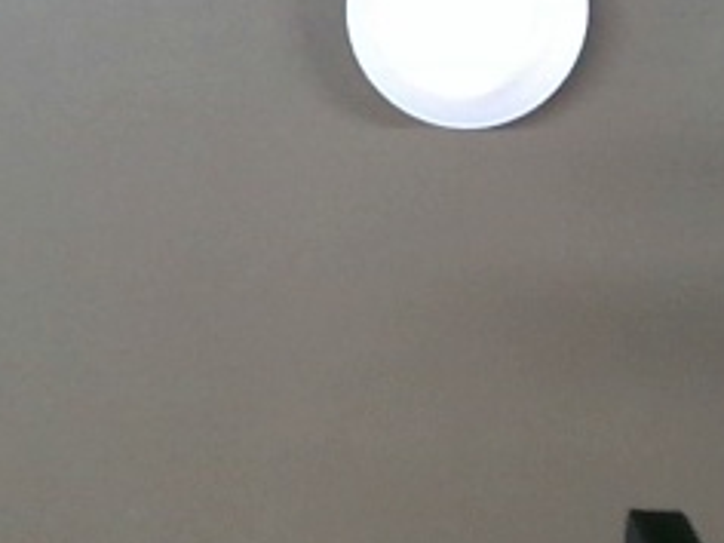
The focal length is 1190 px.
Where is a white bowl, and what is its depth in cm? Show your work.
Pixel: (464, 10)
Opposite edges: (345, 9), (590, 9)
Size in pixels = 590 - 345 = 245 px
True size: about 12.6 cm
Distance from the camera = focal length * true size / size in pixels = 1190 * 12.6 / 245 = 61.2 cm
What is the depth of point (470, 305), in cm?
65.3
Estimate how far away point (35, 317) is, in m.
0.67
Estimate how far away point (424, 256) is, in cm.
65.1
